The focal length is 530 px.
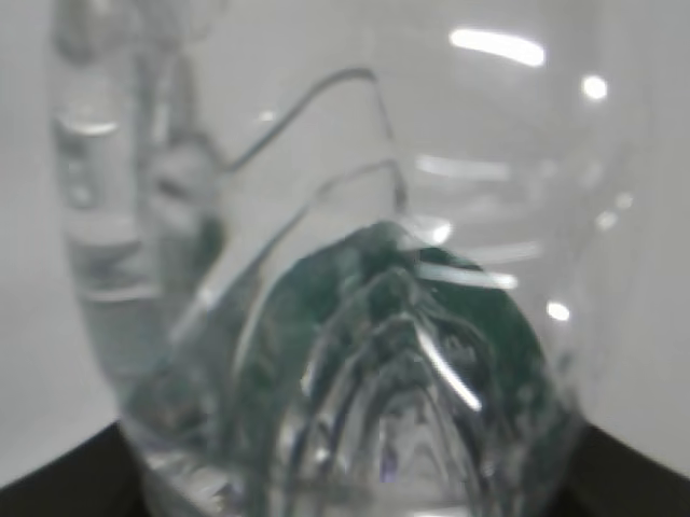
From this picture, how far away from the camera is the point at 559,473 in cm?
6.9

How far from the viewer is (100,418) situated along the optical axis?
0.944ft

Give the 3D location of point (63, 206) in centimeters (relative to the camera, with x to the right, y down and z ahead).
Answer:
(-14.5, -1.7, 27.2)

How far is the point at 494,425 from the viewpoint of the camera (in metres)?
0.091

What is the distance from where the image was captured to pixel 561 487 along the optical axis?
6.5 centimetres

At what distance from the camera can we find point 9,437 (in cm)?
23.8

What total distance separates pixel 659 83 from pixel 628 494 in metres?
0.376

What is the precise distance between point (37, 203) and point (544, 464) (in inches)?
10.22

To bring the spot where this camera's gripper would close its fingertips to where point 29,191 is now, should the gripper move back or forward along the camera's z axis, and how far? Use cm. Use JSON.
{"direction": "forward", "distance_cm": 13.2}

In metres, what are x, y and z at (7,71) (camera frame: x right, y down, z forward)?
(-0.156, -0.077, 0.244)

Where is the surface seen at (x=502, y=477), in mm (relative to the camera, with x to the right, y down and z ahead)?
(25, 39, 86)

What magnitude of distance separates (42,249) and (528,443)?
251 millimetres

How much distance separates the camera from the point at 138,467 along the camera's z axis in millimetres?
69

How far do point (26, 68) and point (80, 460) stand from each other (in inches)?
9.60

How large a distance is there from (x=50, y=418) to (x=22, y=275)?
2.82 inches

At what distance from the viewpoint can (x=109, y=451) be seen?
0.239 feet

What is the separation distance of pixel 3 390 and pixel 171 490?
0.210 meters

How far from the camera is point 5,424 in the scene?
9.33 inches

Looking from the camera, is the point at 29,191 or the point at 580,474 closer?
the point at 580,474

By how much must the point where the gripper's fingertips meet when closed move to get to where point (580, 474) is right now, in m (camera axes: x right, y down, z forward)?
(0.030, 0.004, -0.054)

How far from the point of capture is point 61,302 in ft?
0.875
